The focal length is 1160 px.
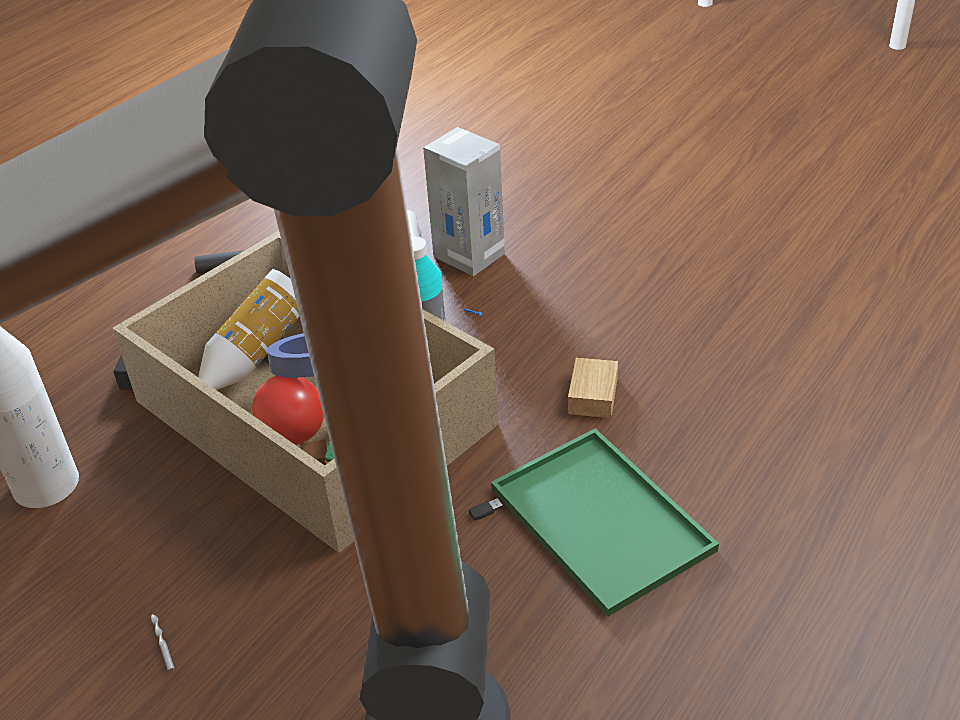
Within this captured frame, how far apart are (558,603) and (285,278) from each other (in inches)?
20.99

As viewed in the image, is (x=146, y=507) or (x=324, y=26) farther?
(x=146, y=507)

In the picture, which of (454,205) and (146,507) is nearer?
(146,507)

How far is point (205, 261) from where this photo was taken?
164.8 cm

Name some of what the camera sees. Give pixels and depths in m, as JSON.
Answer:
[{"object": "plug", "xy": [485, 509], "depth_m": 1.287}, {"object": "block", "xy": [593, 387], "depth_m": 1.399}]

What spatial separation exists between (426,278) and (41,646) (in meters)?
0.596

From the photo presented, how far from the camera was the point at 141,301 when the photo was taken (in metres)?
1.622

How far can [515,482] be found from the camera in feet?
4.339

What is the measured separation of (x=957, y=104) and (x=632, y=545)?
1.110m

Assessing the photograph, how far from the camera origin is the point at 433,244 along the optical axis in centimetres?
165.0

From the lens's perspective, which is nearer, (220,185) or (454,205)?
(220,185)

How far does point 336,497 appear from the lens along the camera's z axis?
1214 millimetres

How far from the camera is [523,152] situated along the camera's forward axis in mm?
1872

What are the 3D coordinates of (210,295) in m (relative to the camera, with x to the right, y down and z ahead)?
(-0.341, -0.081, 1.466)

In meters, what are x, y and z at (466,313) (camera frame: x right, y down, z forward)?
(-0.018, -0.063, 1.565)

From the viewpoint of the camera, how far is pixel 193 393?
1.313 meters

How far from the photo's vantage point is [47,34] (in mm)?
2303

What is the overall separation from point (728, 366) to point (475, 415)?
0.339 metres
